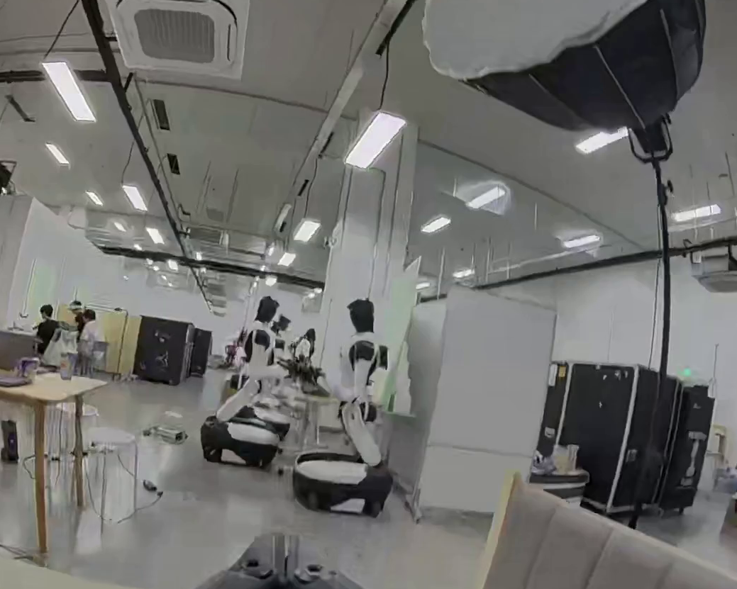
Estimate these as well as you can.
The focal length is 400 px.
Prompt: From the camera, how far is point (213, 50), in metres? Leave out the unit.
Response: 2.66

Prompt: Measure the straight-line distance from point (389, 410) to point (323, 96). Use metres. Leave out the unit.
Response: 4.71

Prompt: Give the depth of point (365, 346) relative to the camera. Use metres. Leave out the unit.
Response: 2.77

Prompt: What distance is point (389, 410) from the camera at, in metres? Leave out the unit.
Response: 3.26

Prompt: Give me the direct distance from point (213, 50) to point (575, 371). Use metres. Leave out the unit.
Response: 4.50

